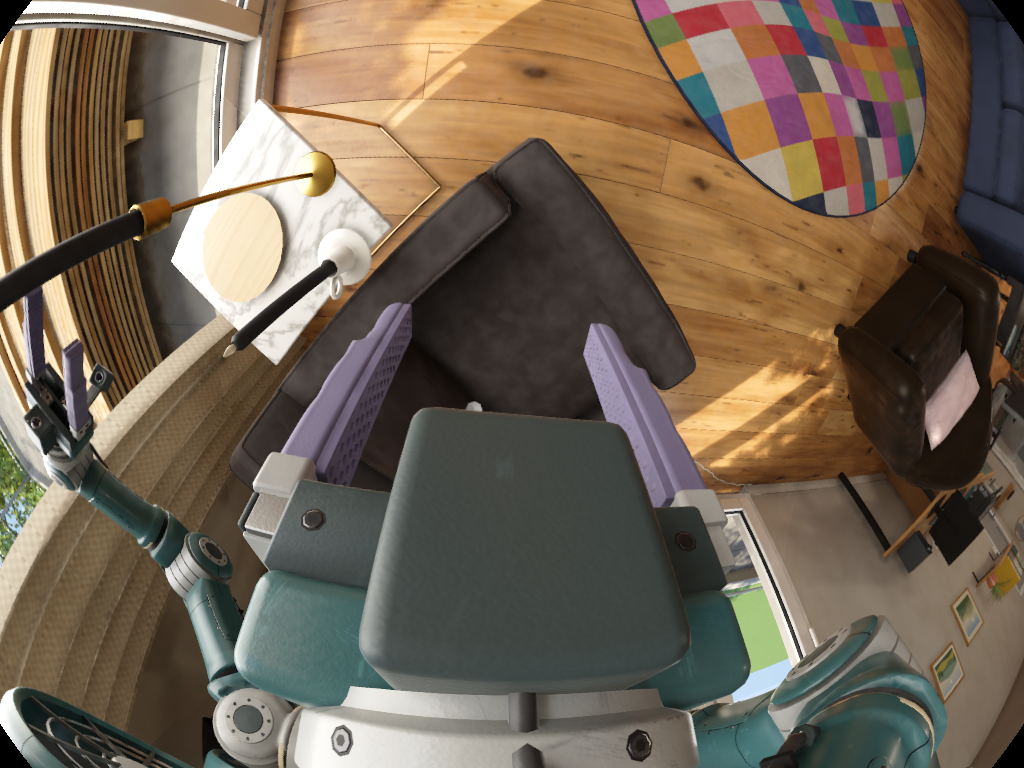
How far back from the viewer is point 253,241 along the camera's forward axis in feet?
1.522

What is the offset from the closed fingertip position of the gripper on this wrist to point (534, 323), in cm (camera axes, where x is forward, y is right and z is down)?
(63.0, 5.4, -10.6)

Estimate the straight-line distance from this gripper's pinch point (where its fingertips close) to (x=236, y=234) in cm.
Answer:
57.2

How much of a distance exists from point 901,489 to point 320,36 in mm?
4400

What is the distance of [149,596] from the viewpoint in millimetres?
422

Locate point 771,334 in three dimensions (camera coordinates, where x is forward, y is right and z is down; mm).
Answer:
(1273, 1081, -206)

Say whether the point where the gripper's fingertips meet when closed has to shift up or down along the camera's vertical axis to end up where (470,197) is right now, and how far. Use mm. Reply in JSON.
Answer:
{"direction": "up", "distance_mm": 248}

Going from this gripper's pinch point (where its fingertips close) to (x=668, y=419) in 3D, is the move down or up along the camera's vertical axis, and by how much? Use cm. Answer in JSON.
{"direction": "down", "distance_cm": 3.6}

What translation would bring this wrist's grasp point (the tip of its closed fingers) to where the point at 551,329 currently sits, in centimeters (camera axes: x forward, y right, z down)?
(63.9, 9.2, -9.5)

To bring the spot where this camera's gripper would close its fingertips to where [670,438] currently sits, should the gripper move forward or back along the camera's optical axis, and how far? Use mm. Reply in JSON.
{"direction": "back", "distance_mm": 65}

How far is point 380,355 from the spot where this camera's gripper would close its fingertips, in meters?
0.063

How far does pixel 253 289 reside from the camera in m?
0.510

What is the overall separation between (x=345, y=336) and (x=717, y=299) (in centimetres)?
122.3

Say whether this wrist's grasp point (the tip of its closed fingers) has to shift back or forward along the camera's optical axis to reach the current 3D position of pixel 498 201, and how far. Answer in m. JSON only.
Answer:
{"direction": "forward", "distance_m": 0.339}

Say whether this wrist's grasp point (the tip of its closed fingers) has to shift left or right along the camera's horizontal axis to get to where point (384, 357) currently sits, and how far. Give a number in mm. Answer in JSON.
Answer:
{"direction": "left", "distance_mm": 39}

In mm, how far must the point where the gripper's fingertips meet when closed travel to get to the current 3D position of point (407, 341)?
42

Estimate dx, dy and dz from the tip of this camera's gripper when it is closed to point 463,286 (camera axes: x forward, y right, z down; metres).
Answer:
(0.585, -0.096, -0.179)

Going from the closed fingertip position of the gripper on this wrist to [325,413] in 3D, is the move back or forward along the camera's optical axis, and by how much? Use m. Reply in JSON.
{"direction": "back", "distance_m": 0.076}

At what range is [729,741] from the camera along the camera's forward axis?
5.18 inches

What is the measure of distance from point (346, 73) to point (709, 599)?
1.301 meters
